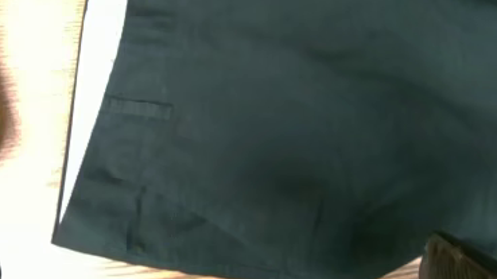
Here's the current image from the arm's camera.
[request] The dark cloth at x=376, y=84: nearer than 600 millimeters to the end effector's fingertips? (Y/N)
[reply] Y
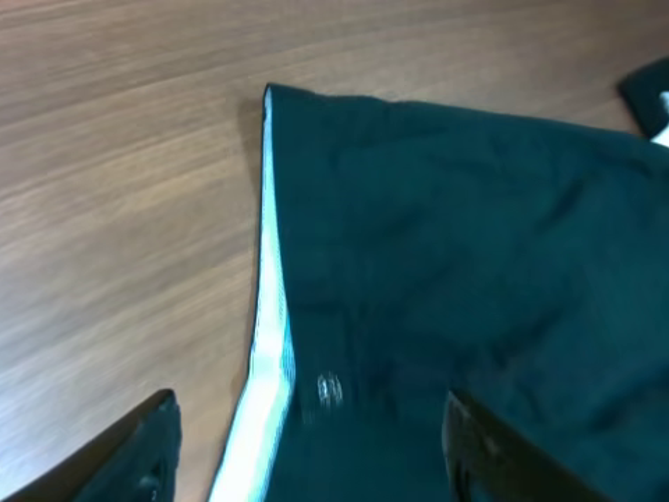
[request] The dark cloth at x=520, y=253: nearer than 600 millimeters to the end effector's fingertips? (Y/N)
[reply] Y
